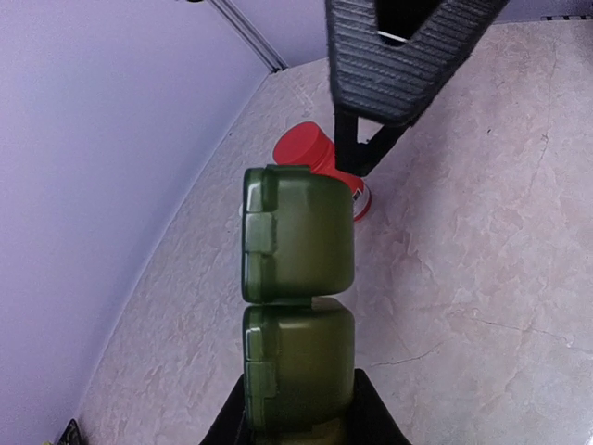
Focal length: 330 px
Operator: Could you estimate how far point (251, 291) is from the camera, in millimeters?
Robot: around 64 mm
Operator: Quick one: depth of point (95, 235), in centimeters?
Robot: around 55.2 cm
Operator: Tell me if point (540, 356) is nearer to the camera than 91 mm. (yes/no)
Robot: no
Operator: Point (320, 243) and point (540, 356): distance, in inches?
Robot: around 8.4 in
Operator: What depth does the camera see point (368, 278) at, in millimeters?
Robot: around 297 mm
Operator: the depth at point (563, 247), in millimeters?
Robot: around 194 mm
